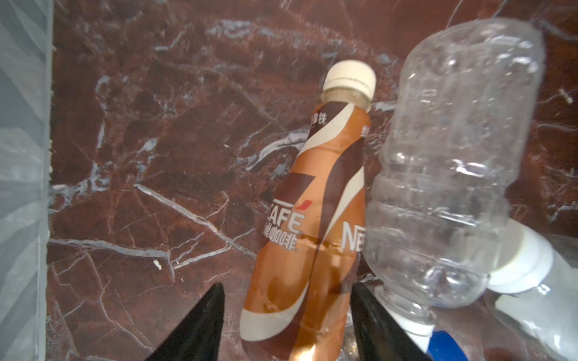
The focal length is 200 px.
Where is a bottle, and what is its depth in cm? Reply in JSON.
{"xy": [293, 313], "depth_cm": 9.3}
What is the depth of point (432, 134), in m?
0.10
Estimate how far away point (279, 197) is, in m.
0.12
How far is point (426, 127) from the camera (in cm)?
10.6
